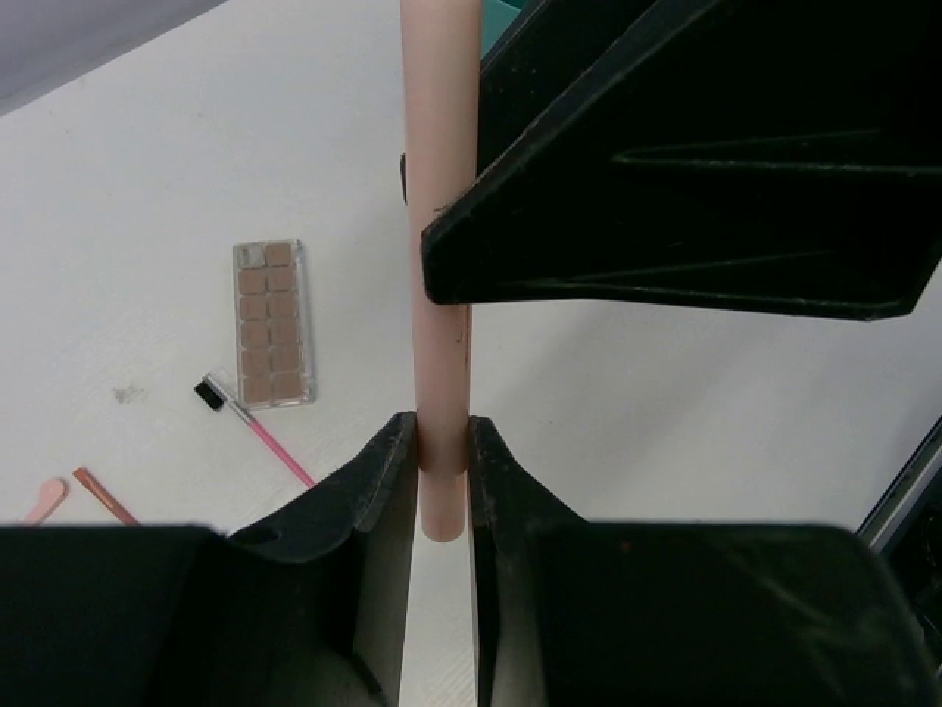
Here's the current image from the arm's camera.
Checking: how far is the pale pink stick at (439, 28) from the small brown palette at (275, 371)?
Options: 1.43 m | 0.57 m | 0.90 m | 0.36 m
0.36 m
Which of the small brown palette at (275, 371) or the pale pink stick at (439, 28) is the shorter distance from the camera?
Options: the pale pink stick | the small brown palette
the pale pink stick
Determine whether the small brown palette at (275, 371) is wider than 0.023 m.
Options: Yes | No
Yes
